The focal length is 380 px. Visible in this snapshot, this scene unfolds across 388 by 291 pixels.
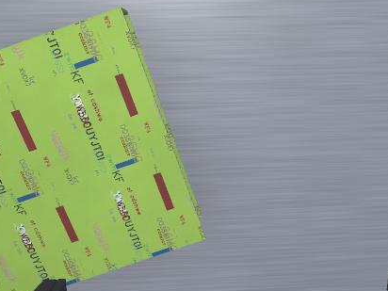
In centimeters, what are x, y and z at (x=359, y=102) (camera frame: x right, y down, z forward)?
(9.7, -2.6, 22.1)

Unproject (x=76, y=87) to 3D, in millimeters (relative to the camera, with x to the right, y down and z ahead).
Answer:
(-57, -29, 183)

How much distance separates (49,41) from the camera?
17.6cm

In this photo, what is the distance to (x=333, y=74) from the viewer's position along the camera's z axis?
215mm

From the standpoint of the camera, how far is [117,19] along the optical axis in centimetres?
17.5

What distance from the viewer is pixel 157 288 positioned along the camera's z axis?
24.8 centimetres

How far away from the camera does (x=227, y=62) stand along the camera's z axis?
0.210 m

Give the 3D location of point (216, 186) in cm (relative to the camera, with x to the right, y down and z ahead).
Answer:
(1.3, 2.5, 23.1)

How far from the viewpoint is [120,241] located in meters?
0.207

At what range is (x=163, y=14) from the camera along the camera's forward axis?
201mm

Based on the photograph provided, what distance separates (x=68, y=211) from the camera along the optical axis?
20.1 cm

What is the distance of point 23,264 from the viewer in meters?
0.208
